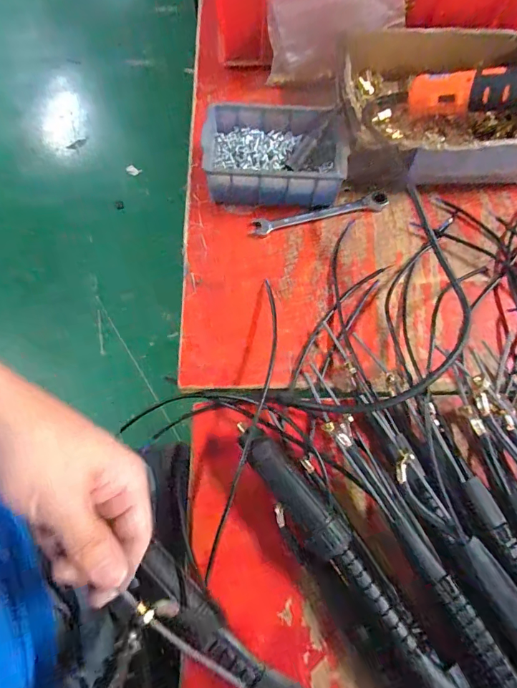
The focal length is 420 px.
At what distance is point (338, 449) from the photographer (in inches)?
14.39

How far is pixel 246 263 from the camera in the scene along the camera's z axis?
0.432m

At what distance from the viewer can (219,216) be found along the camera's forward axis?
17.71 inches

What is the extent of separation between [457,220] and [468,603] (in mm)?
362

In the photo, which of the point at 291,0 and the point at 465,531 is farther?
the point at 291,0

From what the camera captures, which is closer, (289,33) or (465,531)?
(465,531)

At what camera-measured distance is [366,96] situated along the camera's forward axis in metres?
0.499

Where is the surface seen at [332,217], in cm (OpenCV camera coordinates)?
(8.0, -13.7, 45.4)

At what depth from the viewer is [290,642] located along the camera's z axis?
1.018 ft

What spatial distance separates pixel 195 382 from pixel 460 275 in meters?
0.290

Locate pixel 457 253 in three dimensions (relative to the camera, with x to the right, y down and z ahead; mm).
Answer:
(209, -95, 439)

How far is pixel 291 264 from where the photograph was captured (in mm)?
435

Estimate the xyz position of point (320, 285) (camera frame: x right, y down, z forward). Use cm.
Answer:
(6.3, -5.9, 42.5)

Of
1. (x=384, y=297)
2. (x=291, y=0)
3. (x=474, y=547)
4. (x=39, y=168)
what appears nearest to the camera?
(x=474, y=547)

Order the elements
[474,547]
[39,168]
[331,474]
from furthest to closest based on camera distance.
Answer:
1. [39,168]
2. [331,474]
3. [474,547]

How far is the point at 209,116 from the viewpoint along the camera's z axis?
441 millimetres

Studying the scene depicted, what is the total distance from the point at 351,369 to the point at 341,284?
96 mm

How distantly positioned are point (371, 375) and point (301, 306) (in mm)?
96

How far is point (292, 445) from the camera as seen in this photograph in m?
0.358

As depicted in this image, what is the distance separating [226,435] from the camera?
1.222ft

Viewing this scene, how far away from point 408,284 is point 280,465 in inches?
8.74

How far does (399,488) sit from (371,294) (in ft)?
0.610

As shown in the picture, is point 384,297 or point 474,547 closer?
point 474,547
